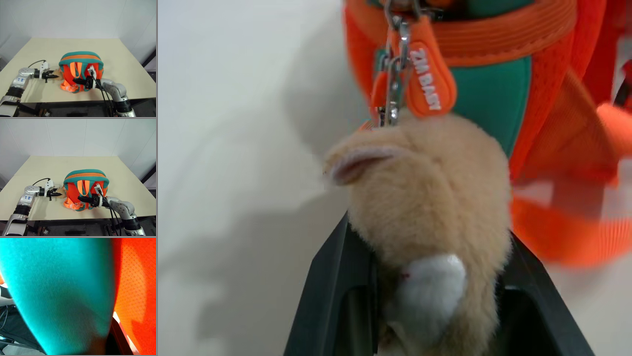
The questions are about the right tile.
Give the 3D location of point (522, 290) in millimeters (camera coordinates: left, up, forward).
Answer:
(-25, -22, 58)

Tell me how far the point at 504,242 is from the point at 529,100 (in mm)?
53

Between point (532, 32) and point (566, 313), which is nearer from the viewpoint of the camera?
point (566, 313)

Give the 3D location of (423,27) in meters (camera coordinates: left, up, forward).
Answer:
(-0.007, 0.036, 0.068)

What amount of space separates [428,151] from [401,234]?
0.019 meters

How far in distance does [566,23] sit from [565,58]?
1.0cm

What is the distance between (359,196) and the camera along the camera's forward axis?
6.7cm

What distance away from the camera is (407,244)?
0.060m

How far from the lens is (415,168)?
0.061m

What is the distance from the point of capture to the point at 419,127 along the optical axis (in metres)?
0.070

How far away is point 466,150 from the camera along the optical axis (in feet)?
0.218

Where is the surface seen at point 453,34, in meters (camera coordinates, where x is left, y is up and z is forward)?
(-0.015, 0.038, 0.076)

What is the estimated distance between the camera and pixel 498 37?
8.0 centimetres

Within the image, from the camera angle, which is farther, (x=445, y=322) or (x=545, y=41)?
(x=545, y=41)

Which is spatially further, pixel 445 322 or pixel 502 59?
pixel 502 59

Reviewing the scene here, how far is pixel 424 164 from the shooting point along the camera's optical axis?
0.061 metres

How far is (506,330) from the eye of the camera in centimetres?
6.0

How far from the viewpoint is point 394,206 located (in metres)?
0.061

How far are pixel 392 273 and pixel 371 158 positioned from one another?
0.025 m

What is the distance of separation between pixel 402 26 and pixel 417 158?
32 millimetres
